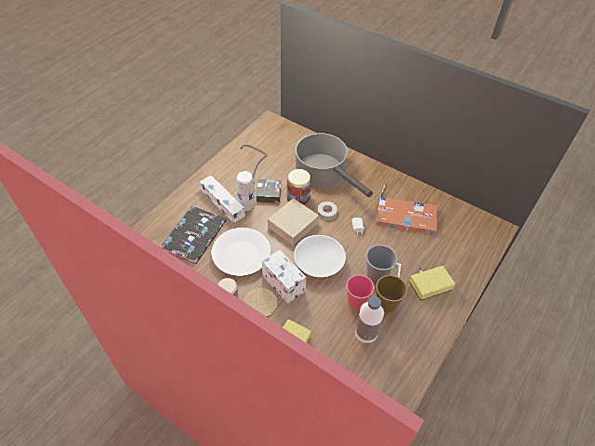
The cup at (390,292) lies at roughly 1.44 metres from the camera.
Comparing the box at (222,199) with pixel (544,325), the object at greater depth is pixel (544,325).
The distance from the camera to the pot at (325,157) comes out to 1.80 metres.
